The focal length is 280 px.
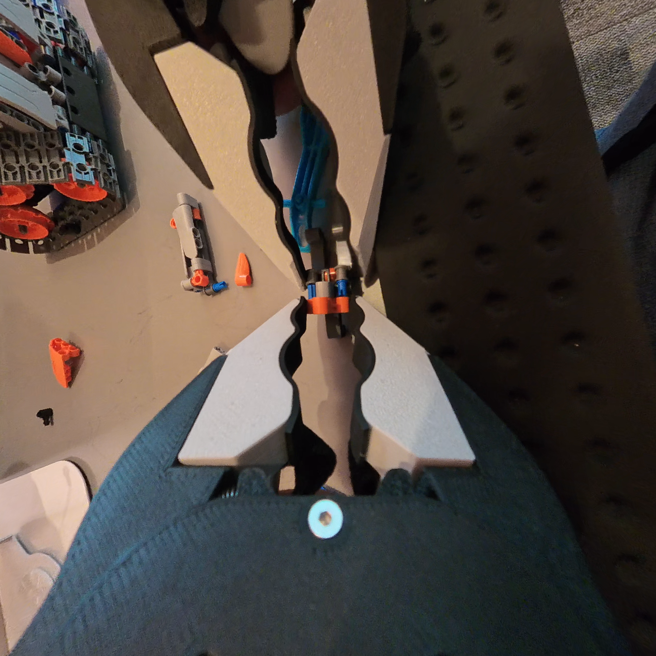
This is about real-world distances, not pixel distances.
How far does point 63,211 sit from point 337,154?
10.91 inches

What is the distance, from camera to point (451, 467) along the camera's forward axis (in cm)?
6.2

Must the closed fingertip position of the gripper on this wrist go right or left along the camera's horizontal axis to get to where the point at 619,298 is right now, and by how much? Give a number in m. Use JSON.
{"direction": "right", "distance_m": 0.115}

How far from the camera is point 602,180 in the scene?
0.365 feet

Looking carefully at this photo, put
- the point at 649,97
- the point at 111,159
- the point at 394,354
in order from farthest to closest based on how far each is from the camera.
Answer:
1. the point at 111,159
2. the point at 649,97
3. the point at 394,354

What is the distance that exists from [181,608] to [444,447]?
5.6cm

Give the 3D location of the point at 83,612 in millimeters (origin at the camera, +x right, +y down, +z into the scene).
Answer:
(-35, 41, 40)

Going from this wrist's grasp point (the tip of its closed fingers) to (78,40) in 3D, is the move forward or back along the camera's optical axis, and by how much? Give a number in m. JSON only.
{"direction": "forward", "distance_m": 0.065}

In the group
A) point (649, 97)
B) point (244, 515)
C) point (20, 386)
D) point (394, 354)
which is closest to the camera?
point (244, 515)

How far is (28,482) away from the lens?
0.865ft

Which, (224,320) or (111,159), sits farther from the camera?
(111,159)

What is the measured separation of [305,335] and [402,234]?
0.268 feet

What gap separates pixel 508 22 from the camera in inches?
4.79

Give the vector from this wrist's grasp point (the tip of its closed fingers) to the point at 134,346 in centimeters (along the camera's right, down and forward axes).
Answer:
(-15.7, 3.1, 7.2)

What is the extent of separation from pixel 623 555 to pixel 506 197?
0.492ft

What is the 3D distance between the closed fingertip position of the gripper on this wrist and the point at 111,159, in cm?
21.8

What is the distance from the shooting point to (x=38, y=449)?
0.869 feet

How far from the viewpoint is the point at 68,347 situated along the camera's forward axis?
0.24 meters

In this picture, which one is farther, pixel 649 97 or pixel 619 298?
pixel 649 97

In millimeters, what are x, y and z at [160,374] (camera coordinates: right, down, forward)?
(-130, 36, 214)

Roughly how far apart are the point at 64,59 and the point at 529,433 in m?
0.38

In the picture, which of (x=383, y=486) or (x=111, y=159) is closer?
(x=383, y=486)

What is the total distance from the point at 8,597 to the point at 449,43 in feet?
1.83

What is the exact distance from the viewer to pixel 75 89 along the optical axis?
0.21m

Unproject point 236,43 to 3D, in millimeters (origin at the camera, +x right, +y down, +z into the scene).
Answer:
(-33, -102, 98)

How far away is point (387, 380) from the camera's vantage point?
3.28 inches

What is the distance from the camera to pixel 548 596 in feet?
0.13
